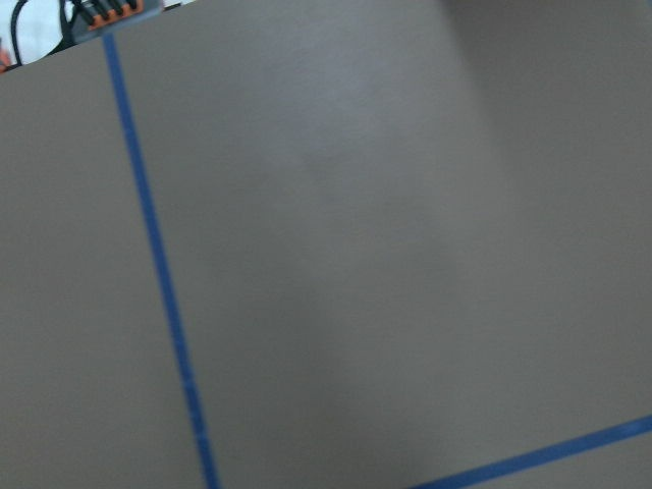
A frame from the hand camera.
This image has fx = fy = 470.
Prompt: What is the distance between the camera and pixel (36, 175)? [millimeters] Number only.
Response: 370

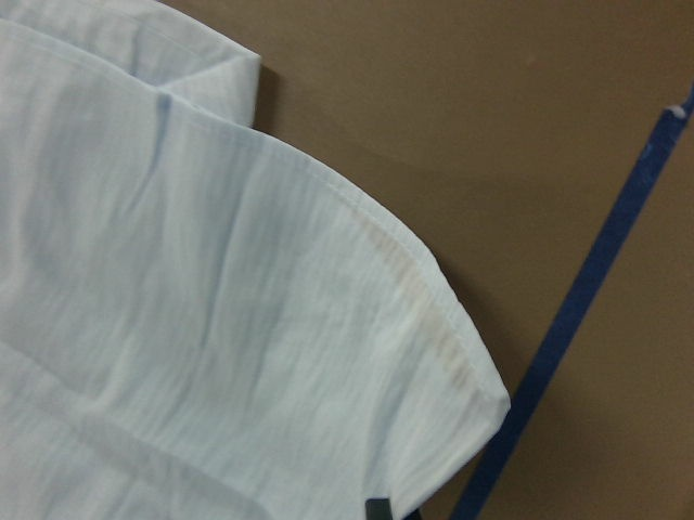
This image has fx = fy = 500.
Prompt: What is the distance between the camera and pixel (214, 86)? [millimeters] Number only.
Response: 233

